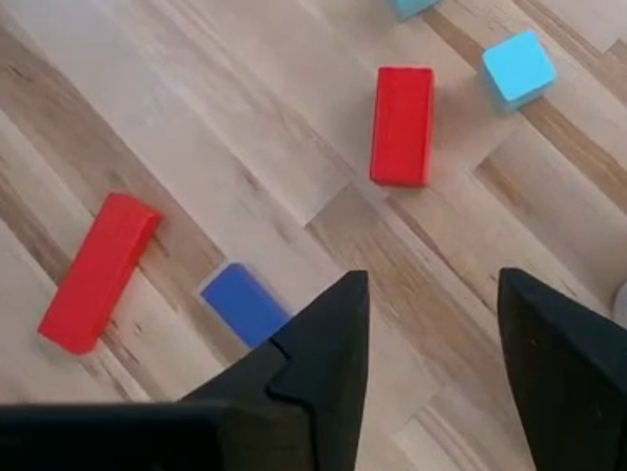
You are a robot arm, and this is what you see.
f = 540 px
Reading this image like a line of Arabic text, which would you reach first, the purple-blue block at column 236, row 296 or the red block at column 73, row 322? Return JSON.
Answer:
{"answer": "the purple-blue block"}
Approaching the red block at column 73, row 322 to sweep it over to the purple-blue block at column 236, row 296: come at it from the left or right, in camera terms? Return JSON.
Answer:
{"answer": "left"}
